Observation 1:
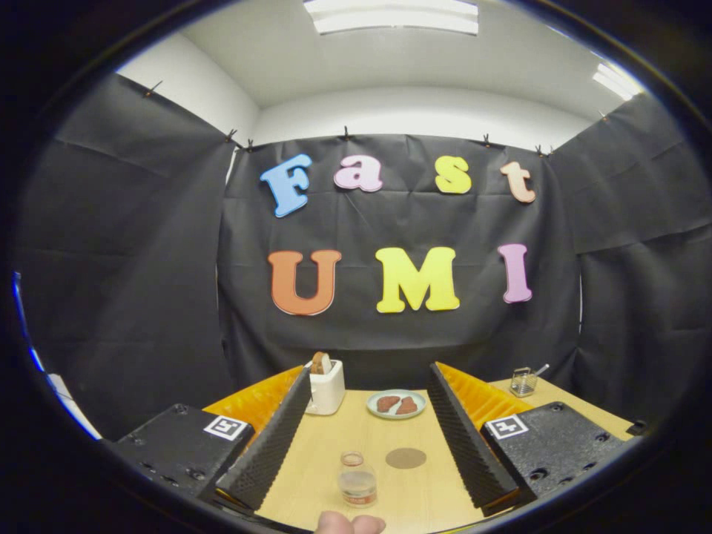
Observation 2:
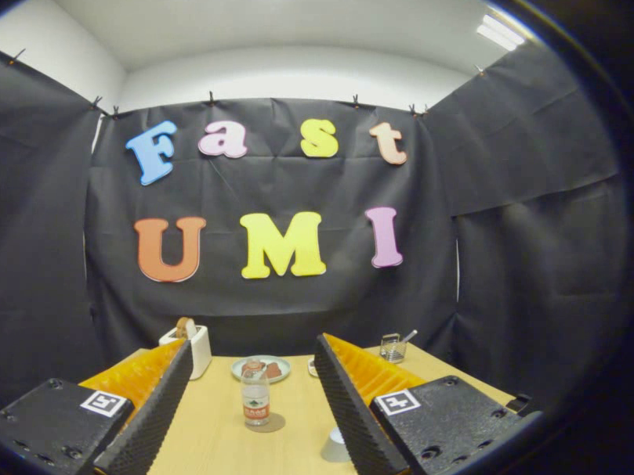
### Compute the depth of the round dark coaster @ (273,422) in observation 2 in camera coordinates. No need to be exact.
The round dark coaster @ (273,422) in observation 2 sits about 18 inches away.

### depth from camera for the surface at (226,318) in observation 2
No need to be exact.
About 36 inches.

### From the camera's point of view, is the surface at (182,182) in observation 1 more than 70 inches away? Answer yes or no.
No

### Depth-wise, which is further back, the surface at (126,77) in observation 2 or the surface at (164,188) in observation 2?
My answer is the surface at (126,77) in observation 2.

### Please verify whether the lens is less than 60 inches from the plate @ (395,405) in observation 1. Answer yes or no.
Yes

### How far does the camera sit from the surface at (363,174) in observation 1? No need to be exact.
It's about 44 inches away.

